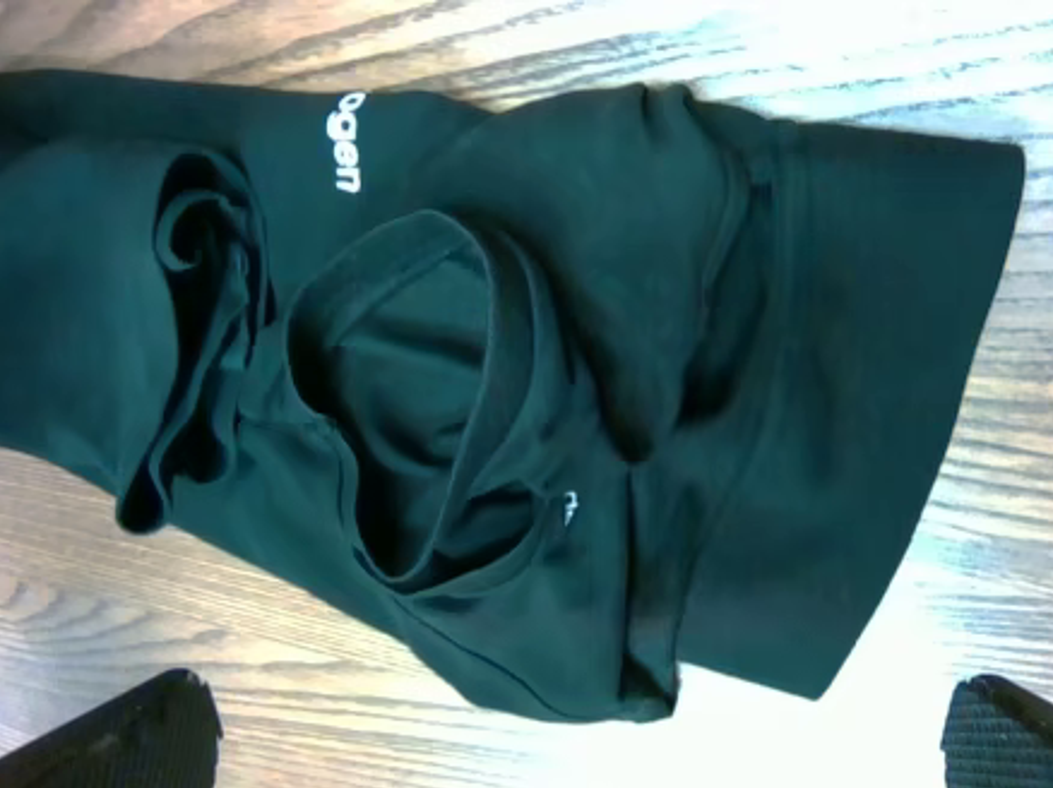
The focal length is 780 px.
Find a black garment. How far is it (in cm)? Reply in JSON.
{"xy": [520, 361], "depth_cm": 21.2}
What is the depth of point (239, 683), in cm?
40.0
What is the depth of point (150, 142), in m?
0.252
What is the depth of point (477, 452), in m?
0.223
